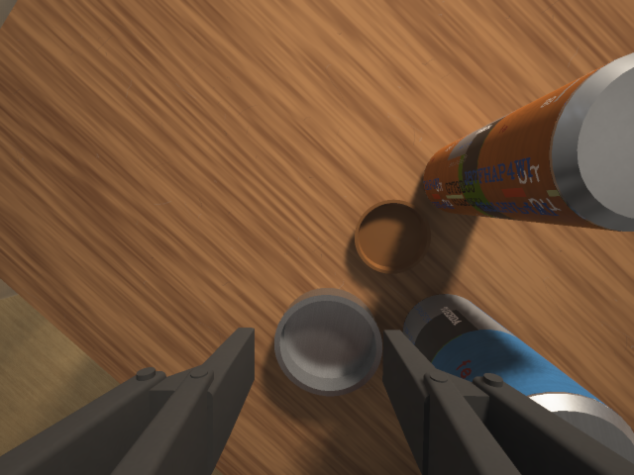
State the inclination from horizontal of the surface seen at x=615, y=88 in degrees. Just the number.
0

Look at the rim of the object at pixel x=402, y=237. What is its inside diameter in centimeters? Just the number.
5

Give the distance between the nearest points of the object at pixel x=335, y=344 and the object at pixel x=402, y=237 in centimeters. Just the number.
3

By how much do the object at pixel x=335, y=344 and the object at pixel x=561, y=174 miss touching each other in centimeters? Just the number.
10

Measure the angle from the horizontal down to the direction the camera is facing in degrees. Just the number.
81

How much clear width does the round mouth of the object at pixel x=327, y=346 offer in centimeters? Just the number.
8

